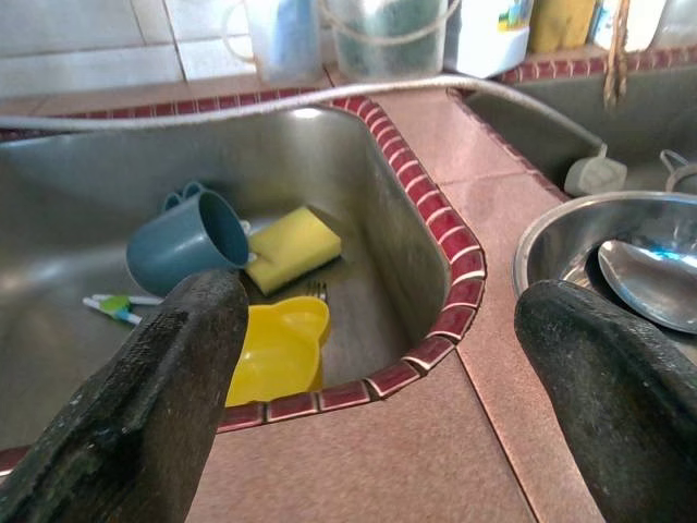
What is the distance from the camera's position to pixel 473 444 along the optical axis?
14.9 centimetres

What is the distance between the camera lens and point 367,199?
0.394 meters

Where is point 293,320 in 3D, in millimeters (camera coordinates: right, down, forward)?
(-44, 46, 331)

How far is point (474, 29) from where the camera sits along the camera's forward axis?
0.406m

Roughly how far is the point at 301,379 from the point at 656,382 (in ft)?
0.813

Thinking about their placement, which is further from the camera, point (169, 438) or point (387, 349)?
point (387, 349)

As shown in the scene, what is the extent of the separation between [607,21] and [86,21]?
0.537 meters

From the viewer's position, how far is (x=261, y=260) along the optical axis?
0.434 meters

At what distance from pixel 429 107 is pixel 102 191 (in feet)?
1.047

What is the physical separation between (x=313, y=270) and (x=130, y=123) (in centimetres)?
21.5

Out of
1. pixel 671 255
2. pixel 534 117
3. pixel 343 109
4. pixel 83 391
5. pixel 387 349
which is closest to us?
pixel 83 391

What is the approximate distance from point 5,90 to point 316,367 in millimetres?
425

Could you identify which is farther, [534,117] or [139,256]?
[534,117]

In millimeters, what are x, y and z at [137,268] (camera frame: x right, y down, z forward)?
(-191, 8, 393)

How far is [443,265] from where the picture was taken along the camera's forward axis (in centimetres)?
23.9

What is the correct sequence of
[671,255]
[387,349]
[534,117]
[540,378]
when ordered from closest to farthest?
1. [540,378]
2. [671,255]
3. [387,349]
4. [534,117]

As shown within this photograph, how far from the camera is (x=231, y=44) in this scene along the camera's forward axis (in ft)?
1.482

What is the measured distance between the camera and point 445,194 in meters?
0.273

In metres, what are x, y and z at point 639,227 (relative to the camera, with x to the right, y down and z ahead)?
(0.137, -0.016, 0.208)

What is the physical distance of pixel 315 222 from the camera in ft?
1.501

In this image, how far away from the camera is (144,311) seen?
1.369 ft

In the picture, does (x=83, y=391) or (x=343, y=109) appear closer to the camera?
(x=83, y=391)
